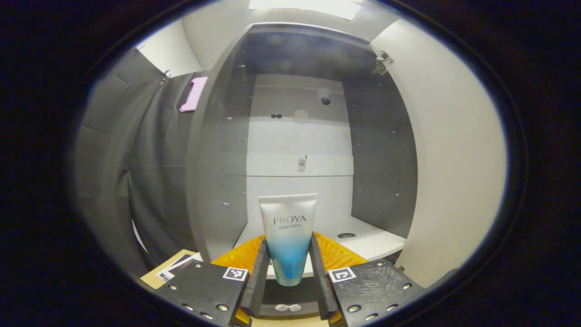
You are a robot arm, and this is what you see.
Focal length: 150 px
Does the cabinet at <299, 136> or the tube at <288, 238> sit farther from the camera?
=> the cabinet
Depth-wise, which is further back, point <215, 223> or point <231, 237>?
=> point <231, 237>
How much is the distance from the tube at <288, 238> to the cabinet at <299, 136>?
=> around 42.7 centimetres
Which is nearer to the camera, would you say: point <322, 59> or point <237, 222>?
=> point <237, 222>
